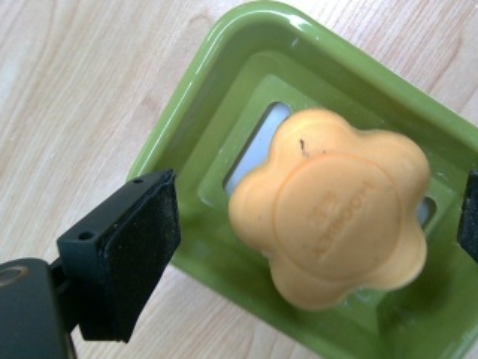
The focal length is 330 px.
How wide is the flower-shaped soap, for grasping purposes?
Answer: Around 5.6cm across.
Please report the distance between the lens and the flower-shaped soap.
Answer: I'd say 9.5cm.
